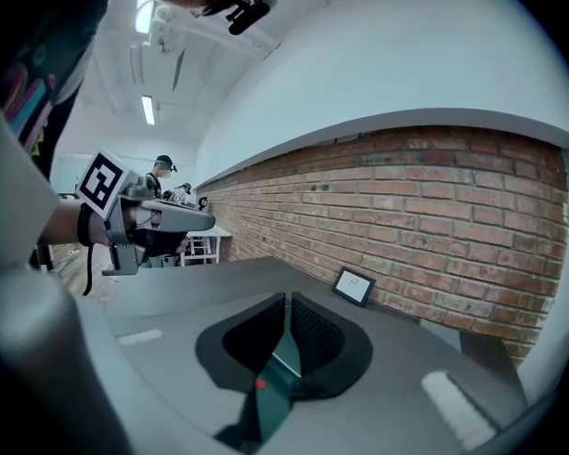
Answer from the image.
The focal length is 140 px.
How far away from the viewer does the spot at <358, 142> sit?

About 19.5 in

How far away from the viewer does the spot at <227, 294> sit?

About 17.1 in

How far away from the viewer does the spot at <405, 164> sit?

About 14.6 in

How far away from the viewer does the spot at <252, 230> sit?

About 44.0 in

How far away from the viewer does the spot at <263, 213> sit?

About 39.5 in

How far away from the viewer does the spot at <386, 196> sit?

About 16.9 in

